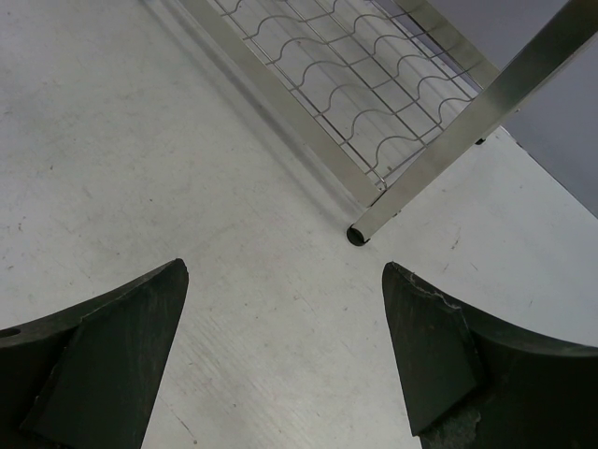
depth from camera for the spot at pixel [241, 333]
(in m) 0.296 m
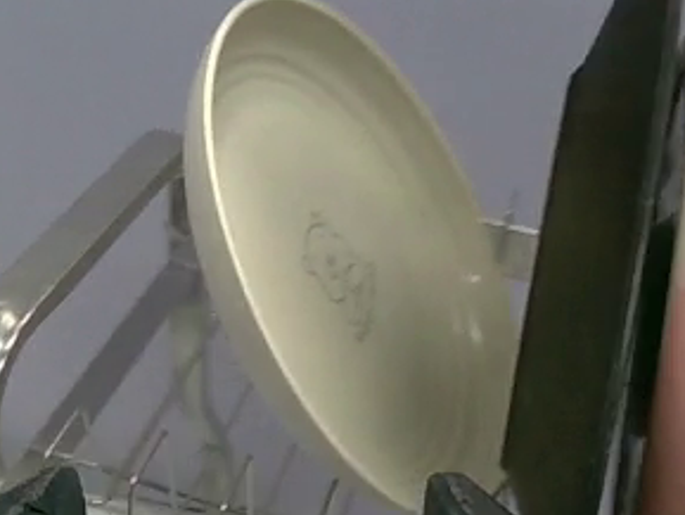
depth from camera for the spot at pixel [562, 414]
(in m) 0.239 m
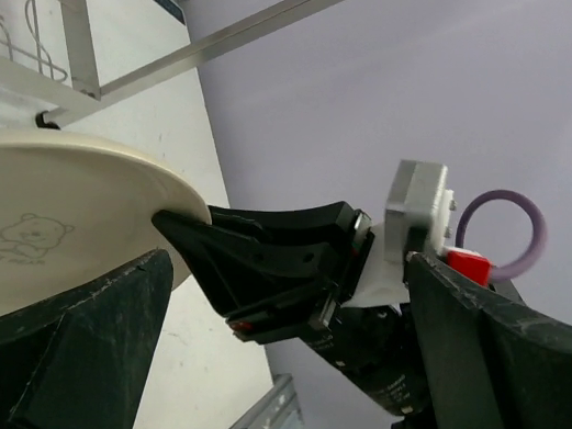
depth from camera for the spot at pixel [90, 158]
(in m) 0.209 m
